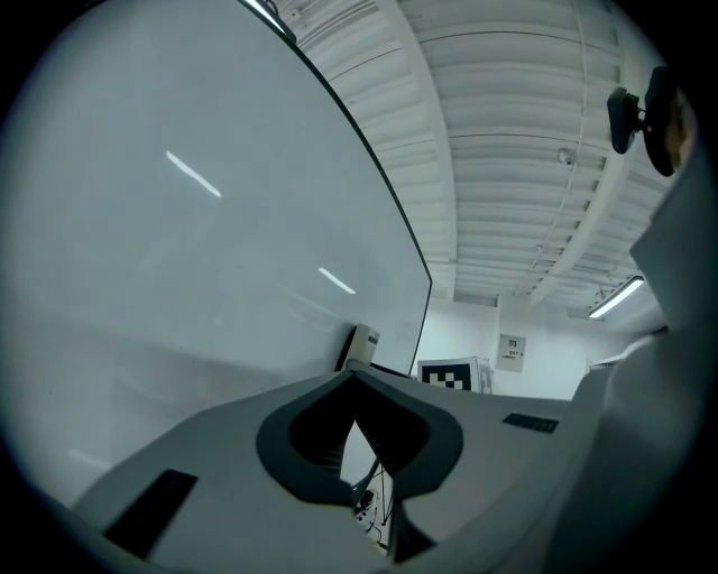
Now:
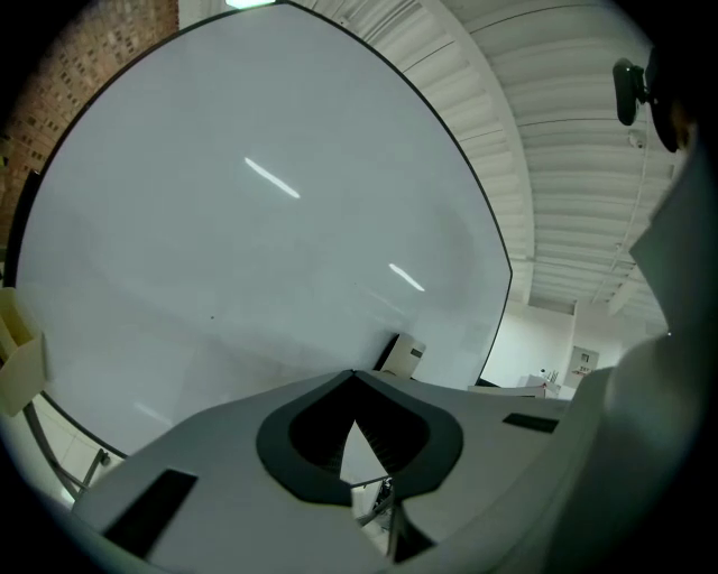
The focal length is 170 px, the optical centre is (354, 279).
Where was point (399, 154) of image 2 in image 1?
[265, 154]
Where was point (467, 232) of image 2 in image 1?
[370, 248]
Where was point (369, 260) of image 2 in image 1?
[205, 310]
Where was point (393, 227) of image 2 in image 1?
[242, 257]
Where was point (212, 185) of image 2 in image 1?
out of view
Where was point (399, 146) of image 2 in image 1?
[268, 143]
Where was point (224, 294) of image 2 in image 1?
out of view
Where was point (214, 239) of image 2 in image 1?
out of view
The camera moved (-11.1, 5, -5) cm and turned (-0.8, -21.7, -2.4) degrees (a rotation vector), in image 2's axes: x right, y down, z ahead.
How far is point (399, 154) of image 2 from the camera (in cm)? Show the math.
In image 1: (265, 154)
Lens distortion: too large to triangulate
Depth ≈ 24.6 cm
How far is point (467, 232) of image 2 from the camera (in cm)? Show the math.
In image 1: (370, 248)
Lens distortion: too large to triangulate
Depth ≈ 36.7 cm
